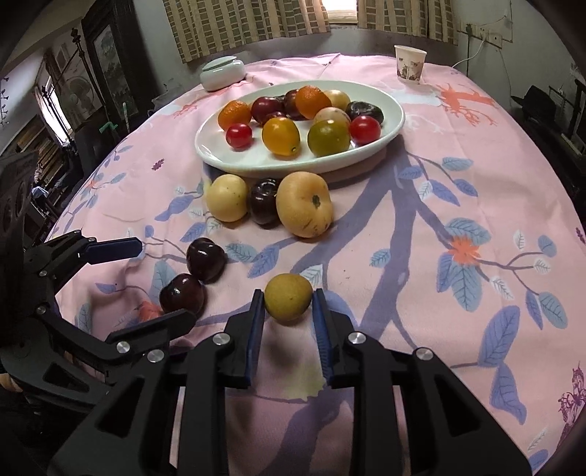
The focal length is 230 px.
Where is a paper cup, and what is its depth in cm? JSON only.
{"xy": [409, 65], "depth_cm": 31.1}
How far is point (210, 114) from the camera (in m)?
0.379
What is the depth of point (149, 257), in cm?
18.1
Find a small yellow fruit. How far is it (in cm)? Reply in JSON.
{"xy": [288, 297], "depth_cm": 11.0}
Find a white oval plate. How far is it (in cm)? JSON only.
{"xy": [397, 121], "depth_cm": 19.4}
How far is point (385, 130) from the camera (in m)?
0.215
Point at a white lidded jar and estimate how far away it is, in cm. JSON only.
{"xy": [222, 73], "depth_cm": 48.2}
